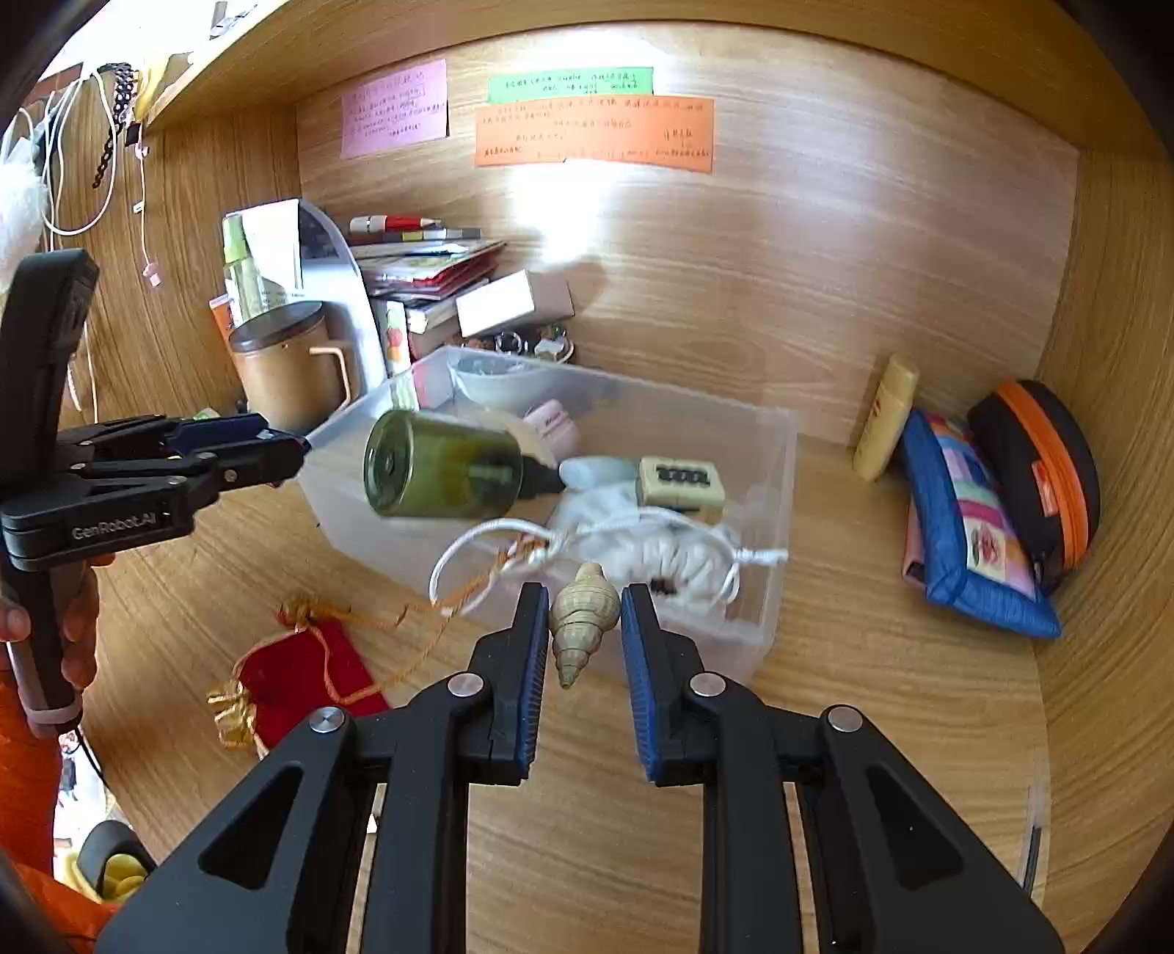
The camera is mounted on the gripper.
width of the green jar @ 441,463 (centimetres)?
3.7 cm
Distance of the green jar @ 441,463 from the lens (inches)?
6.0 in
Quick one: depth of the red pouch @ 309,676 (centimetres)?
17.8 cm
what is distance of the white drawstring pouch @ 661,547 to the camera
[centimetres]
15.9 cm
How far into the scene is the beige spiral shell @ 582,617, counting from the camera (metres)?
0.113 m
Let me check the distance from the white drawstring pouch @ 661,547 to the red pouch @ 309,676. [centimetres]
17.6 cm
